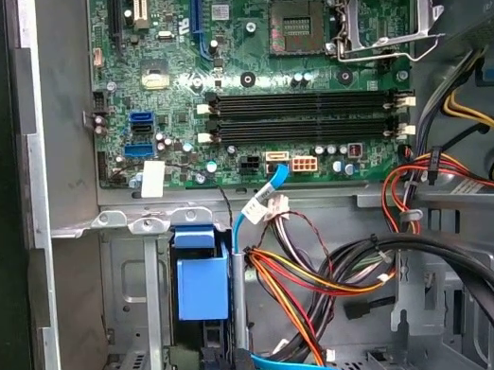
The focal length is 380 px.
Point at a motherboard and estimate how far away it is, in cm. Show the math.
Location: (224, 85)
Opposite edges: (93, 89), (408, 89)
Size in the image = 408 - 93 = 315 px
True size: about 24.2 cm
Depth = focal length * true size / size in the image = 380 * 24.2 / 315 = 29.2 cm
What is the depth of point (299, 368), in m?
0.202
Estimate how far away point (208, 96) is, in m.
0.267
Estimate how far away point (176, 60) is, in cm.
28.6
